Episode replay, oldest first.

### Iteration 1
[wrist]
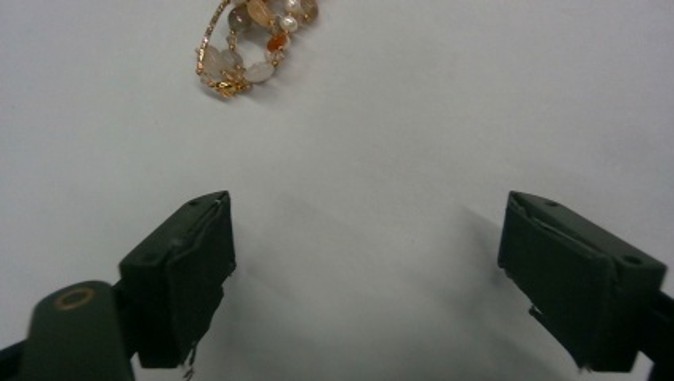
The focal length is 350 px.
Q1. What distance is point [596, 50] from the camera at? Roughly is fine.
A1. 5in

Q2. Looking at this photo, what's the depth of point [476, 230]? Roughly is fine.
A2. 5in

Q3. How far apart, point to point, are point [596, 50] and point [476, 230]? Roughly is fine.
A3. 3in

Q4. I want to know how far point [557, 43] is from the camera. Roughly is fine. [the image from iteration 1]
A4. 5in

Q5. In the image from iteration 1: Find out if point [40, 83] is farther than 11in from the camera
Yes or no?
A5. No


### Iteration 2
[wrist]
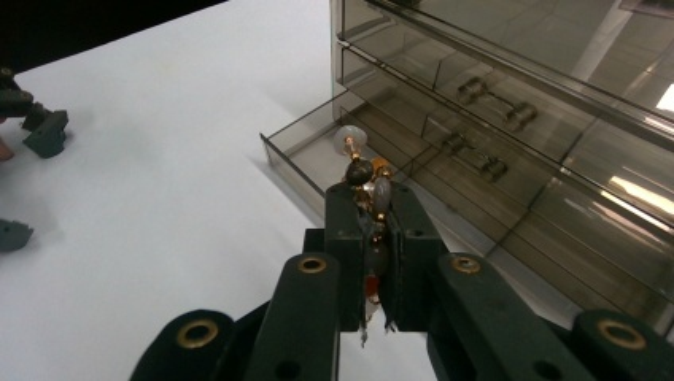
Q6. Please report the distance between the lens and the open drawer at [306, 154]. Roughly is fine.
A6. 10in

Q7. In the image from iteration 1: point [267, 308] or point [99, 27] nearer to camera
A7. Point [267, 308]


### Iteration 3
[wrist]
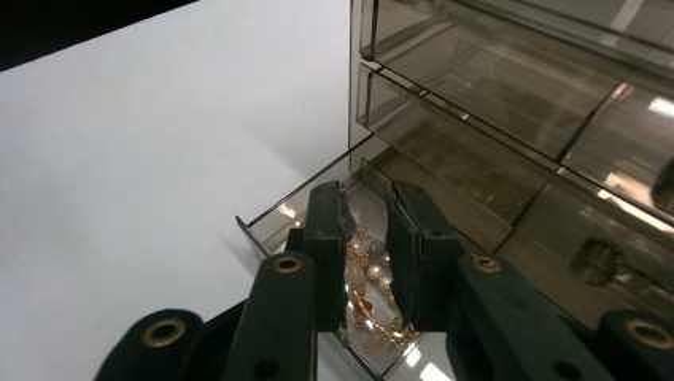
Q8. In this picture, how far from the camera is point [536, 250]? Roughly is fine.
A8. 5in

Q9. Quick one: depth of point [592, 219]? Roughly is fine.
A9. 4in


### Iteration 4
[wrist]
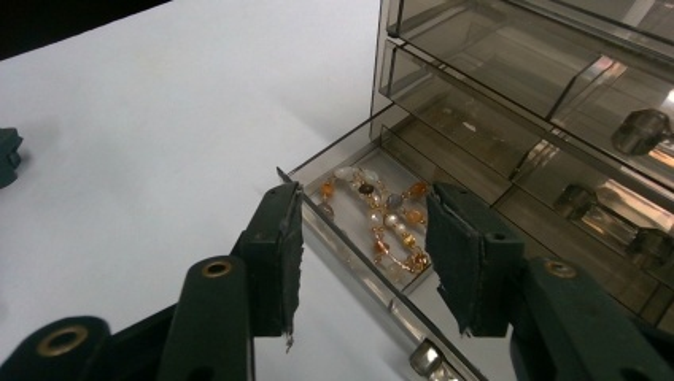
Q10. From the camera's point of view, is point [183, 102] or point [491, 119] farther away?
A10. Point [183, 102]

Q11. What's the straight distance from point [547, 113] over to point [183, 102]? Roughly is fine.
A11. 9in

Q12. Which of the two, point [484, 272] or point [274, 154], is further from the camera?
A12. Point [274, 154]

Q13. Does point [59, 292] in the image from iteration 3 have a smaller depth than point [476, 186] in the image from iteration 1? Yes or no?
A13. No

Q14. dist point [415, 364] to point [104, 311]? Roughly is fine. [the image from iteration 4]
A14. 5in

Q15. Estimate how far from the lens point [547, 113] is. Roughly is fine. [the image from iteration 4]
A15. 5in

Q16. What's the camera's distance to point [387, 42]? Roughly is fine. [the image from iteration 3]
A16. 5in

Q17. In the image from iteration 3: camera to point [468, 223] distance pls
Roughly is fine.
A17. 6in

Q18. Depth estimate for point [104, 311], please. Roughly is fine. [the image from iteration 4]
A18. 6in

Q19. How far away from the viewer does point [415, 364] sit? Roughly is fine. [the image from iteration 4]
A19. 5in

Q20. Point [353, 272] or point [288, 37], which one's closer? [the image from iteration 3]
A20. Point [353, 272]

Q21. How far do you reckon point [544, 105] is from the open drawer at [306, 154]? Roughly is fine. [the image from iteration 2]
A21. 6in

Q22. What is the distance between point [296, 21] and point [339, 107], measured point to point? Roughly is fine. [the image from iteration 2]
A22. 7in

